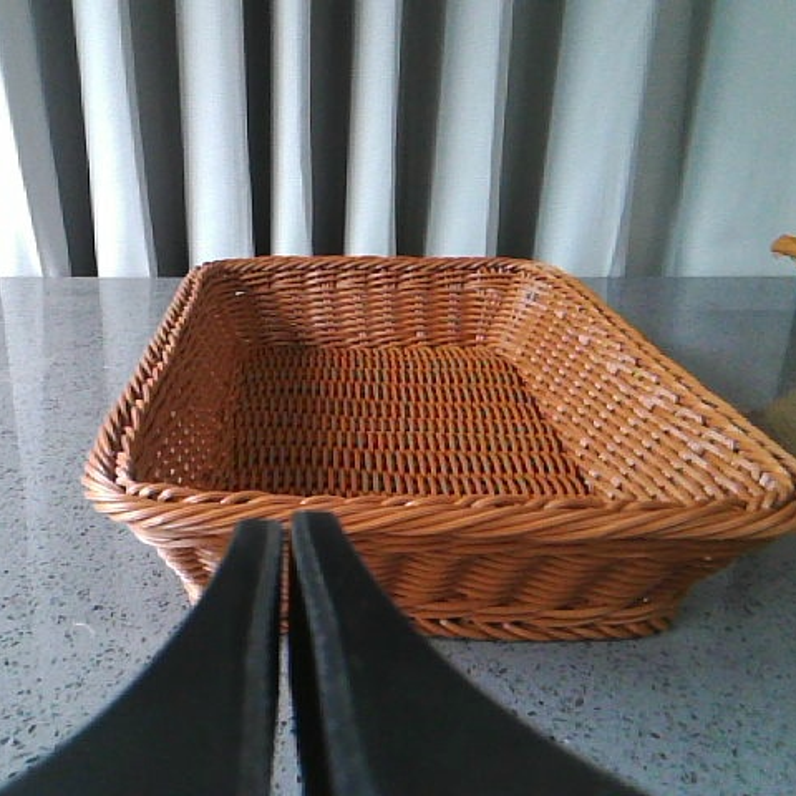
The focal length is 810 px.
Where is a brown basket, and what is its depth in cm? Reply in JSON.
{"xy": [528, 473], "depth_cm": 39.6}
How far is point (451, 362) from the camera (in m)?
0.527
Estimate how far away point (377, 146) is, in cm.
73.6
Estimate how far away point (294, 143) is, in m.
0.732
